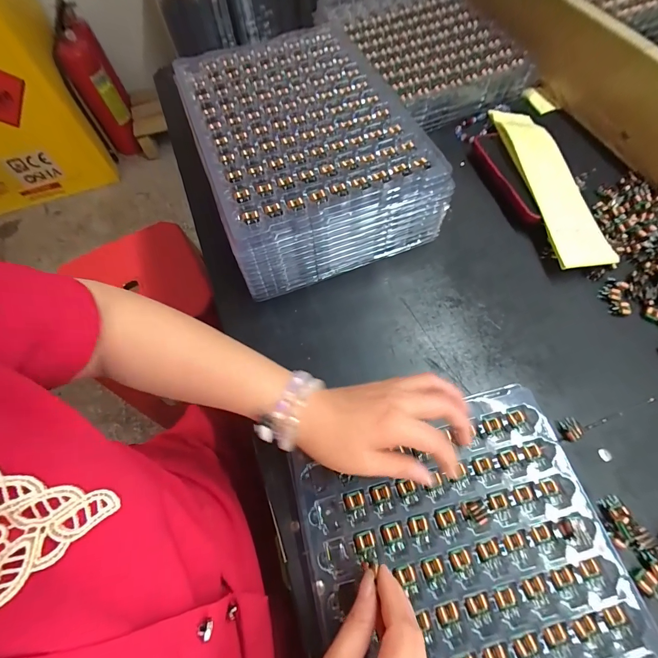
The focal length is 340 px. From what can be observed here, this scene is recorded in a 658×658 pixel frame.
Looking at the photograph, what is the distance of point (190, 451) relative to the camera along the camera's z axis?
1.396ft

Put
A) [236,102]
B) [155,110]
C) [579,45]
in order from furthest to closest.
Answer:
[155,110] → [579,45] → [236,102]

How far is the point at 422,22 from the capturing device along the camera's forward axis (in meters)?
0.57

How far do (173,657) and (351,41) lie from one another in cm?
77.8

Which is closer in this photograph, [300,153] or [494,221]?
[300,153]

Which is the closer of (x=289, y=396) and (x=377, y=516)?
(x=289, y=396)

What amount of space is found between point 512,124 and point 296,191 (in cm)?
35.9

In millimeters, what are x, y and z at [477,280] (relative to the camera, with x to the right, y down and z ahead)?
(175, -57, 405)

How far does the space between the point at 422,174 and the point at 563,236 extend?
0.19 metres

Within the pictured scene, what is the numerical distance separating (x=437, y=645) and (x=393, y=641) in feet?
0.29

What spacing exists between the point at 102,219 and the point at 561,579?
1.85m

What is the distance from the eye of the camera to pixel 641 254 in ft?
1.31

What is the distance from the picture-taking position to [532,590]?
26.9 cm

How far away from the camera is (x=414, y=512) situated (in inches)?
11.44

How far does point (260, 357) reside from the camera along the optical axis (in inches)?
11.19

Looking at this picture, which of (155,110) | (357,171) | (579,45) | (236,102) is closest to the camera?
(357,171)

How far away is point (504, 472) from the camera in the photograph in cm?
30.7

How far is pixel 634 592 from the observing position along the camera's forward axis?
0.858 ft

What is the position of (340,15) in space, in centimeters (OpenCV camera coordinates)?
(2.1, -57.0, 62.2)

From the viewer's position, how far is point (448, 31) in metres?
0.56

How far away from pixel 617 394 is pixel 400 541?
26.2cm

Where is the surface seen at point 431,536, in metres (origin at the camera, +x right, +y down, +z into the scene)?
(0.085, 0.174, 0.286)
